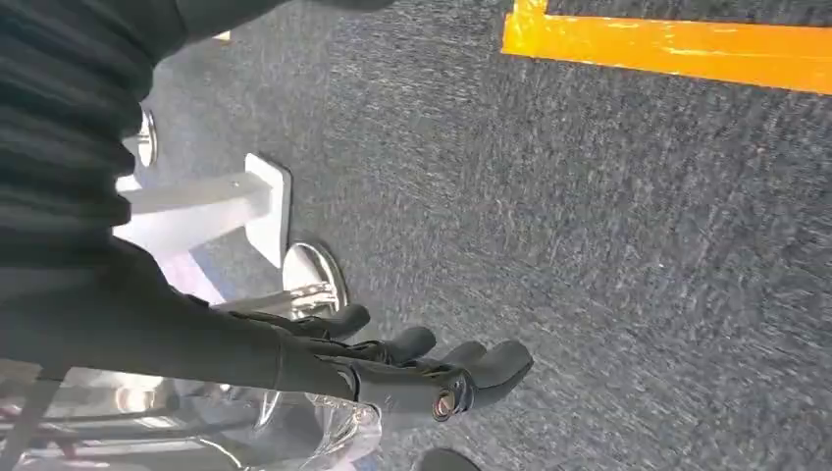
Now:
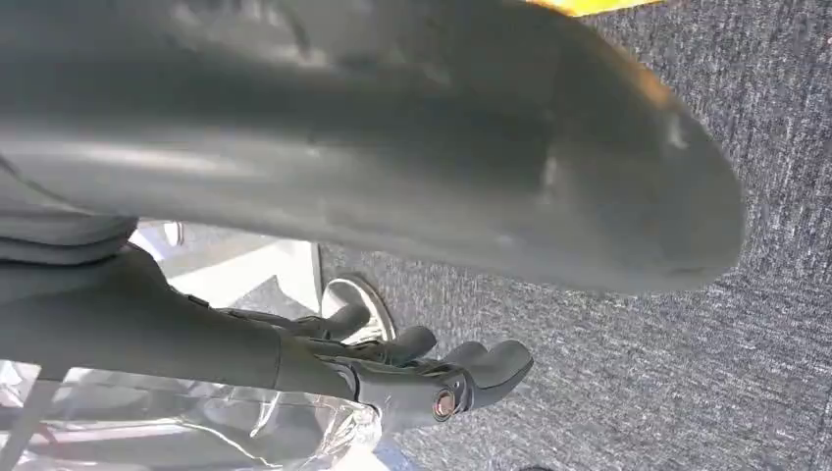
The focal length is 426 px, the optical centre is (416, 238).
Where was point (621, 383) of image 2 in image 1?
[533, 394]
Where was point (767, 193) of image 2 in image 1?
[683, 266]
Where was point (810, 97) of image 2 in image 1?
[733, 194]
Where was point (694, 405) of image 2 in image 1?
[586, 426]
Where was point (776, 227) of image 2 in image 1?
[683, 295]
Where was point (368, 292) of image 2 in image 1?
[328, 261]
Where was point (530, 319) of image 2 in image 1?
[468, 322]
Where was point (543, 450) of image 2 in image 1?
[457, 436]
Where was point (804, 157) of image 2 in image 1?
[716, 243]
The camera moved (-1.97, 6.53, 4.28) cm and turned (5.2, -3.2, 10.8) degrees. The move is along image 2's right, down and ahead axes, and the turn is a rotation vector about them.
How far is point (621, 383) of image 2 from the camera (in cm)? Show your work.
Match in image 1: (533, 394)
Lens distortion: small
Without the rotation = (533, 394) rotated by (-5.2, 3.2, -10.8) degrees = (596, 414)
Disparity in y = 414 − 383 = 31 px
Pixels from centre = 414 − 238 = 176 px
Depth = (focal length × move down − pixels from centre × move ahead) ÷ disparity = (426 × 6.53 − 176 × 4.28) ÷ 31 = (2781.78 − 753.28) ÷ 31 = 2028.5 ÷ 31 = 65.4 cm
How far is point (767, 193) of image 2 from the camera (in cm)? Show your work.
Match in image 1: (683, 266)
Lens distortion: small
Without the rotation = (683, 266) rotated by (-5.2, 3.2, -10.8) degrees = (723, 251)
Disparity in y = 251 − 193 = 58 px
Pixels from centre = 251 − 238 = 13 px
Depth = (focal length × move down − pixels from centre × move ahead) ÷ disparity = (426 × 6.53 − 13 × 4.28) ÷ 58 = (2781.78 − 55.64) ÷ 58 = 2726.14 ÷ 58 = 47.0 cm
